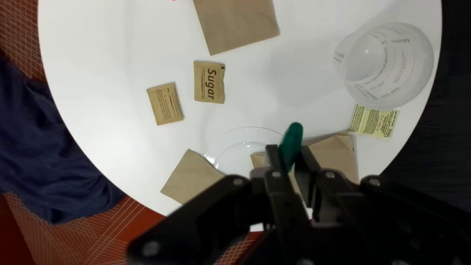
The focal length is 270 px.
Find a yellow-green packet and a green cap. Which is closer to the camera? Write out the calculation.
Yellow-green packet: at (373, 120), depth ≈ 41.7 cm
Green cap: at (293, 136), depth ≈ 16.2 cm
Compare the depths: 16.2 < 41.7
Closer: green cap
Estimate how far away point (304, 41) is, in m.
0.391
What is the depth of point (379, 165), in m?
0.447
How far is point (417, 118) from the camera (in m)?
0.416
